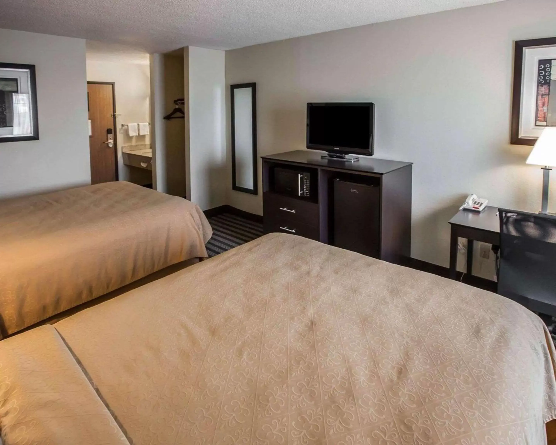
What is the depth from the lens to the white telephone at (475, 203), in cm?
306.6
